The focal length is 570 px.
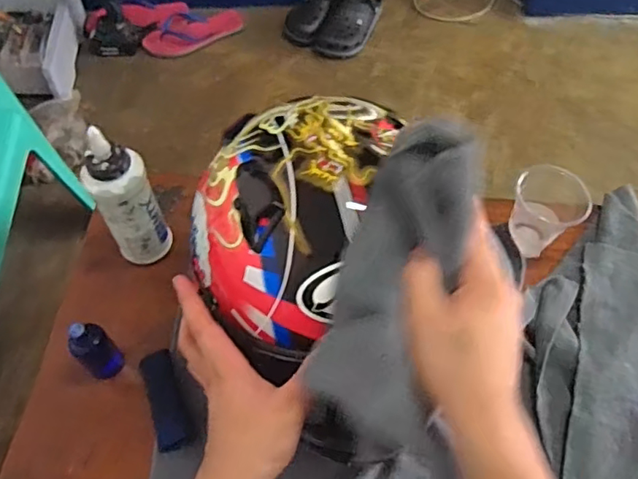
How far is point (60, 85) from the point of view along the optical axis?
1320 millimetres

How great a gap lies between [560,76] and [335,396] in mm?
1487

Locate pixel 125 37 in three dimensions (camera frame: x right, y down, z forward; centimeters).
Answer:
(-49.8, -52.0, 146.1)

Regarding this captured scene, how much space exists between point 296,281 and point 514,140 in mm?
1232

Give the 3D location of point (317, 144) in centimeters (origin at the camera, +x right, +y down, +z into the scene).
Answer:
(-0.1, -7.1, 42.8)

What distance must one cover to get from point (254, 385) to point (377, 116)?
236 millimetres

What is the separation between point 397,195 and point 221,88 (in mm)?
1159

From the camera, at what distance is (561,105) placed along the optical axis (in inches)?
62.57

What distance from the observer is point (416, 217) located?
14.82 inches

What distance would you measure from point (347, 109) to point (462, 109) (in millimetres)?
1063

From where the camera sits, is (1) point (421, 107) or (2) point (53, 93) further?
(1) point (421, 107)

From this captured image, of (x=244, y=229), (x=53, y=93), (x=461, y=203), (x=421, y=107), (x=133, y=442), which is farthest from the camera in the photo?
(x=421, y=107)

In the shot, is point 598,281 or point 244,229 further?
point 598,281

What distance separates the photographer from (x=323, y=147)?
42.7 cm

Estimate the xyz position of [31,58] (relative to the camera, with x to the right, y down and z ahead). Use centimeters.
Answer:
(-68.4, -43.2, 135.0)

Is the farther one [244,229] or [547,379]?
[547,379]

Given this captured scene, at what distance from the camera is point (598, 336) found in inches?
23.84

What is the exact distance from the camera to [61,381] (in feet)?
1.895

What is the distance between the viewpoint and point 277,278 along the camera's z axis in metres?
0.407

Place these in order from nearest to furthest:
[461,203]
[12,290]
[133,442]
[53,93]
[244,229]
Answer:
[461,203]
[244,229]
[133,442]
[12,290]
[53,93]

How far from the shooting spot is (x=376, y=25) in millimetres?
1553

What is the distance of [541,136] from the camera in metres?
1.528

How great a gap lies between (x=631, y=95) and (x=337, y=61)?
79.4cm
